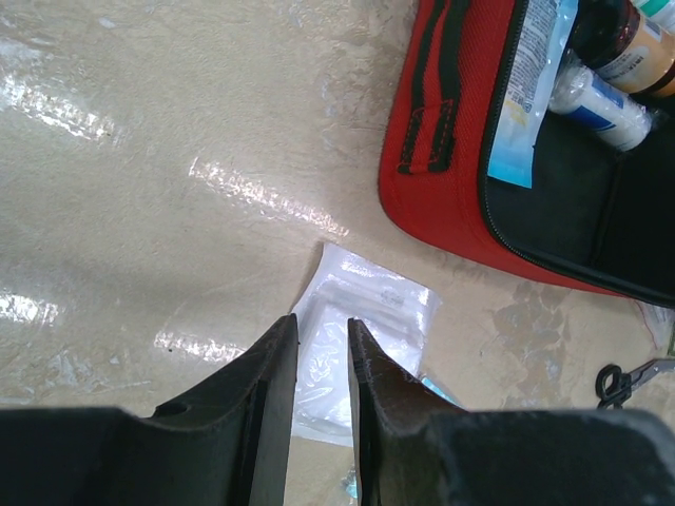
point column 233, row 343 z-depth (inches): 8.7
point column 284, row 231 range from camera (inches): 8.9
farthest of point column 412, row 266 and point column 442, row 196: point column 412, row 266
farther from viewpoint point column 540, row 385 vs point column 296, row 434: point column 540, row 385
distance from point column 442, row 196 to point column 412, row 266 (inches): 3.1
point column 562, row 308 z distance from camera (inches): 13.4
